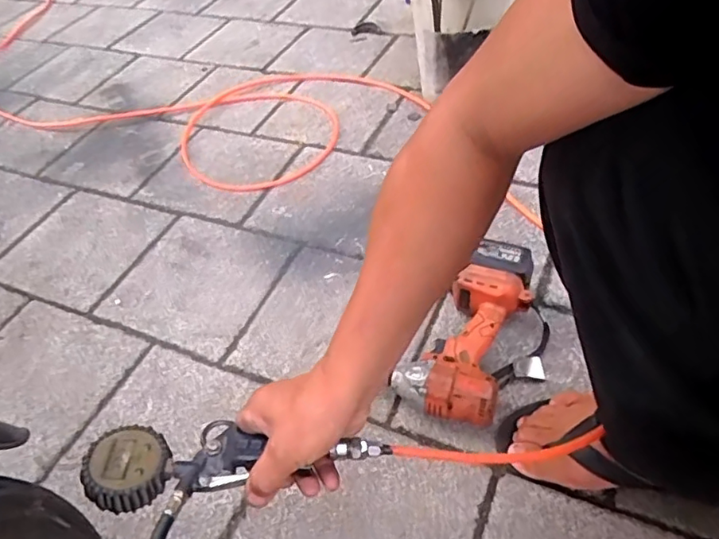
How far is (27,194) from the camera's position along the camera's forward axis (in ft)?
3.488

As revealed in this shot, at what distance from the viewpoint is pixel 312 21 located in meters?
1.509

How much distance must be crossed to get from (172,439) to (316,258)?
34.4cm

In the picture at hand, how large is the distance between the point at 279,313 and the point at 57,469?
341 millimetres

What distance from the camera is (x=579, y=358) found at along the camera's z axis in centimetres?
72.7

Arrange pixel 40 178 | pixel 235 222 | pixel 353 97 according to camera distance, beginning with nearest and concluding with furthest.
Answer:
pixel 235 222 < pixel 40 178 < pixel 353 97

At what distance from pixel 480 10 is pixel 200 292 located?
31.45 inches

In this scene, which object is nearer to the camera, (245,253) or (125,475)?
(125,475)

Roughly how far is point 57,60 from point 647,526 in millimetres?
1557

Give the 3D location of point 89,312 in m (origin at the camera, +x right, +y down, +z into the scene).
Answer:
(-0.416, 0.067, 0.861)

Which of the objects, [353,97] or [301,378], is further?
[353,97]

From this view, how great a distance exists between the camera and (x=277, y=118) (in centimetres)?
118.9

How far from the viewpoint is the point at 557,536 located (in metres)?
0.586

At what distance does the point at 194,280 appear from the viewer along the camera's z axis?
89.0 cm

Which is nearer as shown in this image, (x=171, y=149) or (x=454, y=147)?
(x=454, y=147)

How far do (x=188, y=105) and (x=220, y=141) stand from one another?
170 mm

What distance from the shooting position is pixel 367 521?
0.619 metres

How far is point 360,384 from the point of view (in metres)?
0.465

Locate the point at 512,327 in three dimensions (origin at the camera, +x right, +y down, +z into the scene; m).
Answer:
(0.208, 0.079, 0.777)

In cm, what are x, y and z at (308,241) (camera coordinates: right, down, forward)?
(-8.3, -4.6, 93.0)

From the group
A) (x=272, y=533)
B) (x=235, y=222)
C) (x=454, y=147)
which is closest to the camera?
(x=454, y=147)

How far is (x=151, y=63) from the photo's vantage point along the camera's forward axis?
1396mm

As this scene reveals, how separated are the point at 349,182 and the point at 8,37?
1.187m
